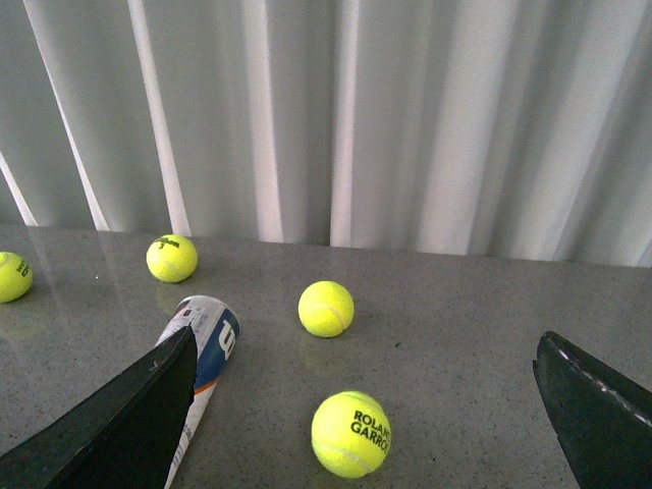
Query: Camera-to-ball at [351, 432] range?
Result: 31.1cm
Query: How much up or down, in tool terms, separates the jaws' aim from the ball at [351, 432]?
Result: Down 20.8cm
